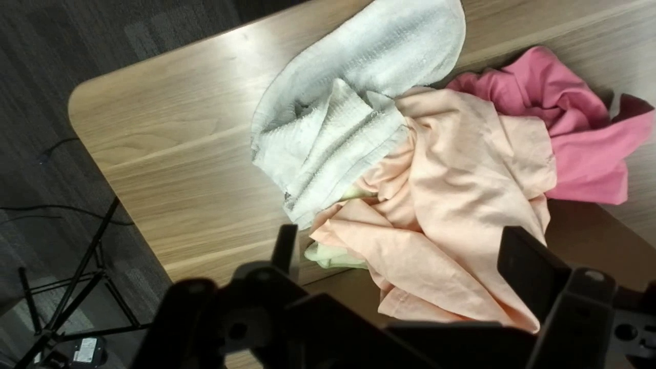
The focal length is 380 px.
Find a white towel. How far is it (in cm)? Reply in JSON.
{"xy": [329, 128], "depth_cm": 40.4}
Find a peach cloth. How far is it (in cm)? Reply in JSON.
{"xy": [461, 182], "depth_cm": 39.9}
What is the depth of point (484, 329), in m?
0.095
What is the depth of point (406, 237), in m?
0.412
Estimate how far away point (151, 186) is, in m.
0.516
